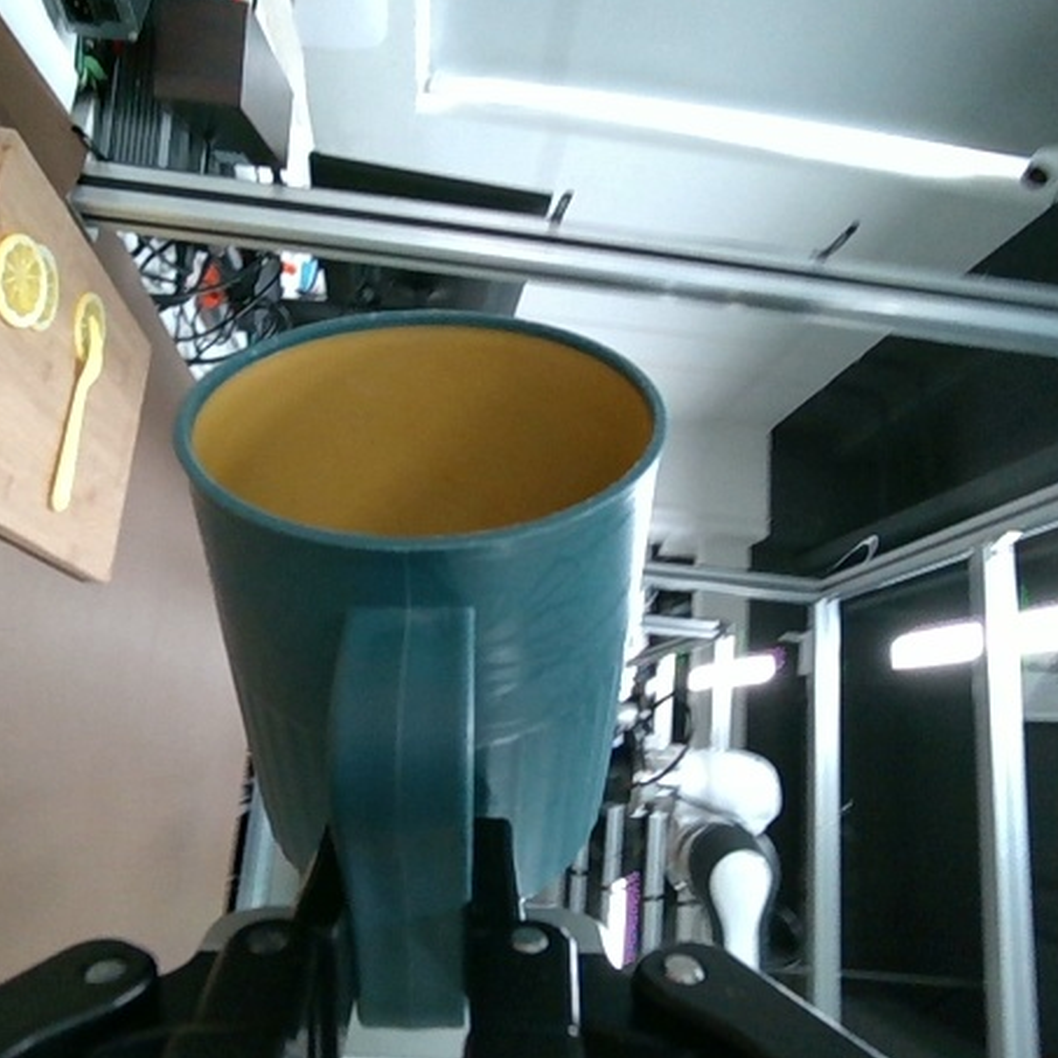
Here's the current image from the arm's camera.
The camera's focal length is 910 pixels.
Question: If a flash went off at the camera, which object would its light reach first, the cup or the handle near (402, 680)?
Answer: The handle.

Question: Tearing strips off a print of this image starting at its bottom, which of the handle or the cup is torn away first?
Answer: The handle.

